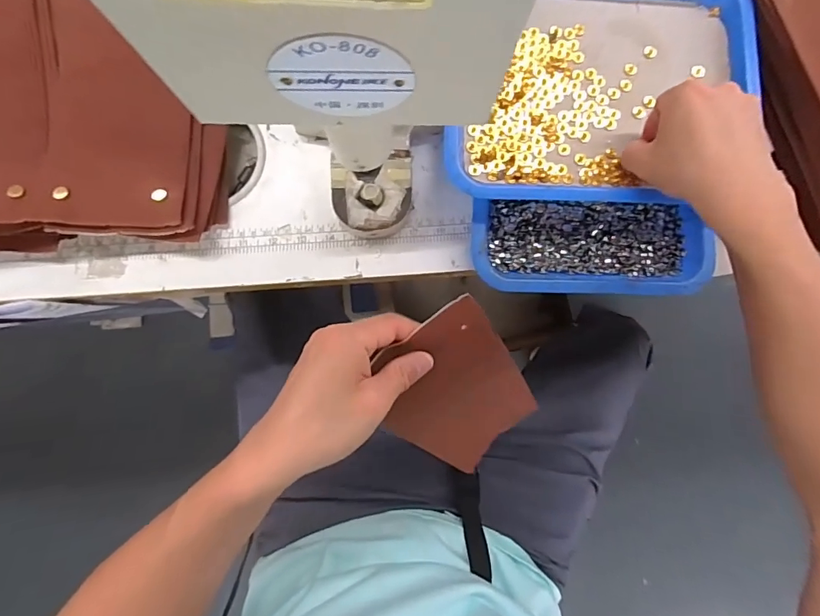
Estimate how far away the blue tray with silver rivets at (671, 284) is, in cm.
42.0
